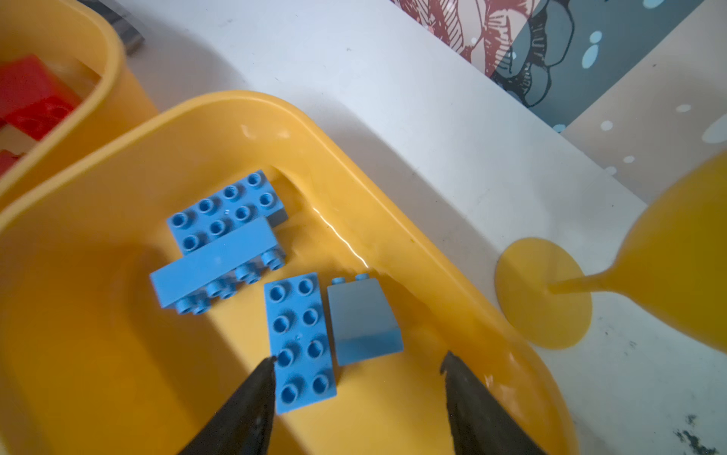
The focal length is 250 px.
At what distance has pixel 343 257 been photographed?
0.582ft

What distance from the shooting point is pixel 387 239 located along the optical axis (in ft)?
0.463

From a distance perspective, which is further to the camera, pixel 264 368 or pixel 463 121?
pixel 463 121

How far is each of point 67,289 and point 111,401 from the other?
0.190 ft

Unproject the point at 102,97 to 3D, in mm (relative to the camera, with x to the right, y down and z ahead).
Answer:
(-130, -59, 128)

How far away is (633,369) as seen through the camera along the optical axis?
0.591 ft

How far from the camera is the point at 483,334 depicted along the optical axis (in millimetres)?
124

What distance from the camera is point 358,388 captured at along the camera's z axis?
155 millimetres

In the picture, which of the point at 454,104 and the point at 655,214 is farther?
the point at 454,104

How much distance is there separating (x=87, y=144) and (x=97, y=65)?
0.103 metres

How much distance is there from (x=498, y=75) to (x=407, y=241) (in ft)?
0.767

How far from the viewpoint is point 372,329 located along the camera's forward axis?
123 millimetres

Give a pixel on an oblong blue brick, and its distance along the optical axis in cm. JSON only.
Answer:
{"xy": [301, 342], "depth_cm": 14.1}

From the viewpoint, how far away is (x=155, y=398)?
0.454 ft

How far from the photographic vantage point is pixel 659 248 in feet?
0.327

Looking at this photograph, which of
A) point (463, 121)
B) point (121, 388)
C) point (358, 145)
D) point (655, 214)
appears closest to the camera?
point (655, 214)

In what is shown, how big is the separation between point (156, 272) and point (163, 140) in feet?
0.212

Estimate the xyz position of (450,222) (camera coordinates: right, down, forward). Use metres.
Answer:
(0.069, -0.001, 0.200)
